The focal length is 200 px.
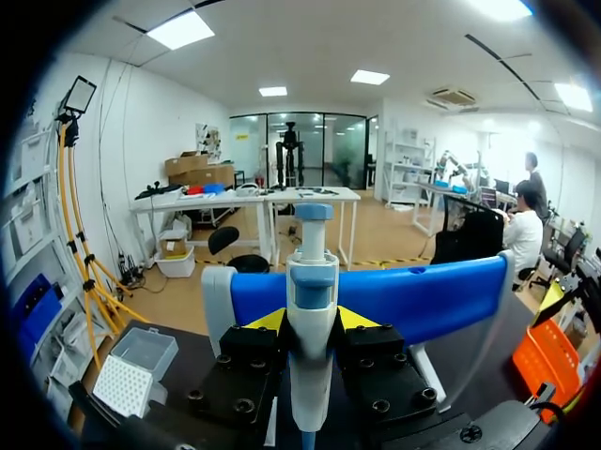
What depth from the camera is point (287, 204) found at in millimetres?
3175

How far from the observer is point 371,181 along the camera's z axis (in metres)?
5.511

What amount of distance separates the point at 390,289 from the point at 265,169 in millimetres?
5763

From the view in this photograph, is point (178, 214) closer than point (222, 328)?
No

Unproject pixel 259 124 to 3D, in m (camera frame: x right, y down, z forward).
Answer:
(-1.416, -3.123, 4.888)

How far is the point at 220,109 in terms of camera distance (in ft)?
12.959

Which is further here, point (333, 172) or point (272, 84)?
point (333, 172)

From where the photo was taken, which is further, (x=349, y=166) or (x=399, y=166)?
(x=349, y=166)

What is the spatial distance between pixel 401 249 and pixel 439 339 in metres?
2.170

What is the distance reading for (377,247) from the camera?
237.8 cm

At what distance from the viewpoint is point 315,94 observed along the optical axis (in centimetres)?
385.7

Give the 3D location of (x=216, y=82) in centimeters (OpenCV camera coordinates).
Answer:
(-172.2, -282.1, 256.3)

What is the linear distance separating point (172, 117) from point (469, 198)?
4.551 meters

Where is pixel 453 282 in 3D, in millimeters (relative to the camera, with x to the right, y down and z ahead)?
(119, 40, 131)

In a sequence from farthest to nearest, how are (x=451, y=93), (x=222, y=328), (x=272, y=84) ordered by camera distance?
1. (x=272, y=84)
2. (x=451, y=93)
3. (x=222, y=328)

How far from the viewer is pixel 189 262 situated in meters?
1.720

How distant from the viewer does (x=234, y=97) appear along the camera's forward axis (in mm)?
3646

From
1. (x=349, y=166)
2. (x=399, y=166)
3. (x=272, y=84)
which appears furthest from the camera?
(x=349, y=166)

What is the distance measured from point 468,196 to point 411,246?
42.66 inches

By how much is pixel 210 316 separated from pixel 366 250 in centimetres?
233.6

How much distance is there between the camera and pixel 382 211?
374.1 centimetres

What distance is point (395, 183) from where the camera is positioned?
3.904m

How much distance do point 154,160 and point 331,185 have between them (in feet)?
15.111
